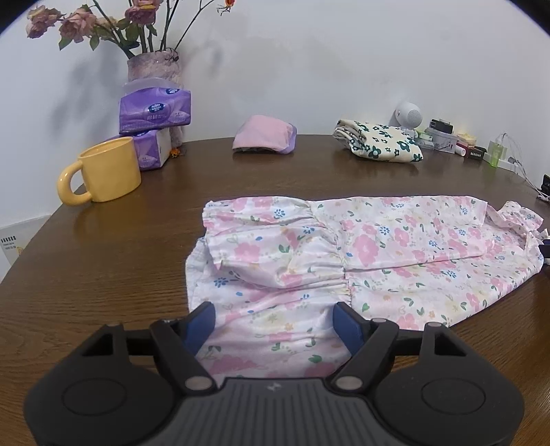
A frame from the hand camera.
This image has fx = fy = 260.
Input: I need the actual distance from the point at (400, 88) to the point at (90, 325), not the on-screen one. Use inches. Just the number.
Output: 34.6
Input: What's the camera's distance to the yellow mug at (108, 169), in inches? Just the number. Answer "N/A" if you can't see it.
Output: 11.7
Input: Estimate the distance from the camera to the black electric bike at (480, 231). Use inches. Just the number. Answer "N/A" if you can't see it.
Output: N/A
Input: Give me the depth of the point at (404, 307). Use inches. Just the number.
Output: 6.1
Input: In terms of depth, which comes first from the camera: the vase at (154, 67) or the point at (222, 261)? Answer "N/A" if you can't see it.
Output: point at (222, 261)
